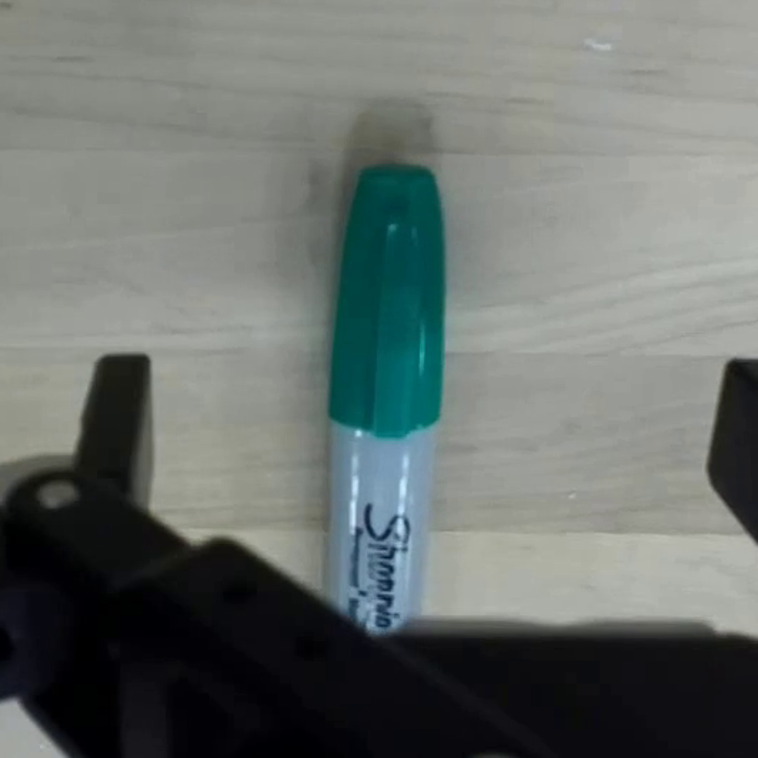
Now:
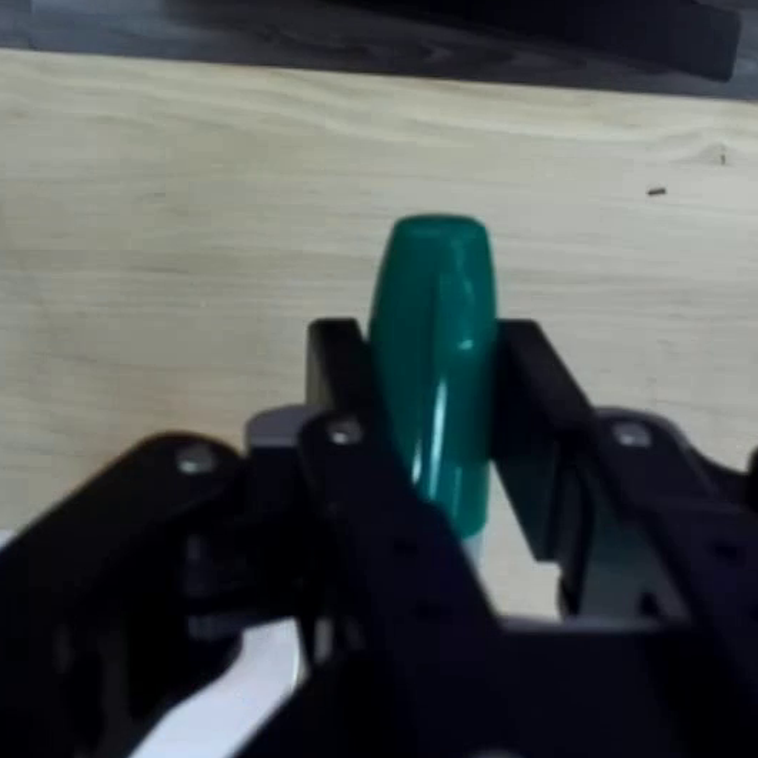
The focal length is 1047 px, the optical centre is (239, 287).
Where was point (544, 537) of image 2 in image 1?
on the gripper
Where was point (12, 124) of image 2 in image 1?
out of view
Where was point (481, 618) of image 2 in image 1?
on the gripper
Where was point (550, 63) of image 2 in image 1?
out of view
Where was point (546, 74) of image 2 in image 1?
out of view
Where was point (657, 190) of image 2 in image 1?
out of view
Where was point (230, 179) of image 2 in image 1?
out of view
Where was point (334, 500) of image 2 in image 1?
on the gripper
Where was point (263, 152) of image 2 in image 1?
out of view
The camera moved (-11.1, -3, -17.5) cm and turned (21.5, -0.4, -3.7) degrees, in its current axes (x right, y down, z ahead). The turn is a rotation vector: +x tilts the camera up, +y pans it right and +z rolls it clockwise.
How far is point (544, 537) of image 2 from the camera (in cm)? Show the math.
Match in image 1: it moves with the camera, so can't triangulate
Depth by eye: about 14.1 cm
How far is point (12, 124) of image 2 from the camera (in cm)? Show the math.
Match in image 1: out of view, so can't triangulate
Depth by eye: about 38.2 cm
